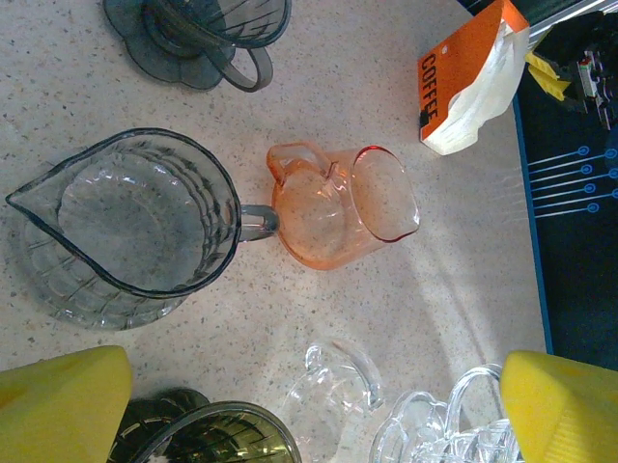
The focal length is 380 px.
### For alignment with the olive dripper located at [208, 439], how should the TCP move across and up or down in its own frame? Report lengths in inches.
2.4 inches left and 5.2 inches down.

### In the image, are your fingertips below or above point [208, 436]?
Above.

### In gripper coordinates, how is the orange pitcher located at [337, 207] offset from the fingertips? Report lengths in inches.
0.6 inches right, 1.4 inches down and 7.3 inches forward.

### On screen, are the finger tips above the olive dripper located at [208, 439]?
Yes.

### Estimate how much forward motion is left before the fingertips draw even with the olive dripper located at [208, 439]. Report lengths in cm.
About 6.8 centimetres.

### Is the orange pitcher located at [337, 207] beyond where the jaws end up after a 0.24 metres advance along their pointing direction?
No.

